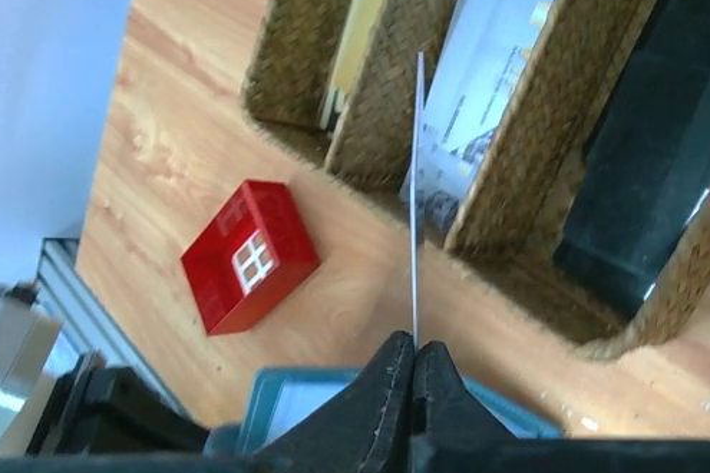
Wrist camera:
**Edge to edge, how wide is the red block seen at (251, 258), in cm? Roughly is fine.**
7 cm

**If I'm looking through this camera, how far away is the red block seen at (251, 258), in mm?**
411 mm

